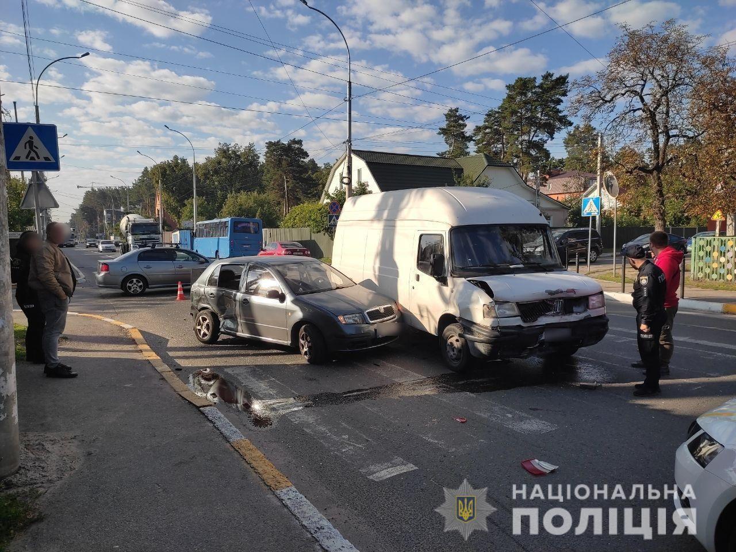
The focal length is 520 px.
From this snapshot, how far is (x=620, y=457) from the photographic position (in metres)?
4.38

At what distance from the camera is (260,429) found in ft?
17.0

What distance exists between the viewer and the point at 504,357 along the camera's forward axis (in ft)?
20.9

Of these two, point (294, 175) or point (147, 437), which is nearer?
point (147, 437)

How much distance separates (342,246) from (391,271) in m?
2.09

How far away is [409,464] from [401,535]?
100 cm

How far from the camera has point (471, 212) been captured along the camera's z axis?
7.46 metres

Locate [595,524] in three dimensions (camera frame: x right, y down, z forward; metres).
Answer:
(1.49, 1.63, 3.44)

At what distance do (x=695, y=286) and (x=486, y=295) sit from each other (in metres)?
13.6

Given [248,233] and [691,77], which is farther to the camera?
[248,233]

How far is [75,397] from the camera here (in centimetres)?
599

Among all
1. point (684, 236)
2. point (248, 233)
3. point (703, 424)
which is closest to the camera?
point (703, 424)

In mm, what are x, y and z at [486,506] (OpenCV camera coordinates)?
(831, 1612, 3666)

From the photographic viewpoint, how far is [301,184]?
69.6 metres

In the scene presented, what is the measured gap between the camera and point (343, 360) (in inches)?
307

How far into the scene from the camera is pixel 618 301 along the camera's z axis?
49.0 feet

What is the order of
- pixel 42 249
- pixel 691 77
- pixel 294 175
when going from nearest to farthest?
pixel 42 249
pixel 691 77
pixel 294 175

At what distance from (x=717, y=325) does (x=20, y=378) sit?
12015mm

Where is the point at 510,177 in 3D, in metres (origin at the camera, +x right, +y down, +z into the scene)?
(12.34, -8.52, 45.25)

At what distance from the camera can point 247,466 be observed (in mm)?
4289

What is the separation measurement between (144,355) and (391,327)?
3.92 meters

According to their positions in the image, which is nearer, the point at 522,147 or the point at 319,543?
the point at 319,543

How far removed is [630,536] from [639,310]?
3357 mm
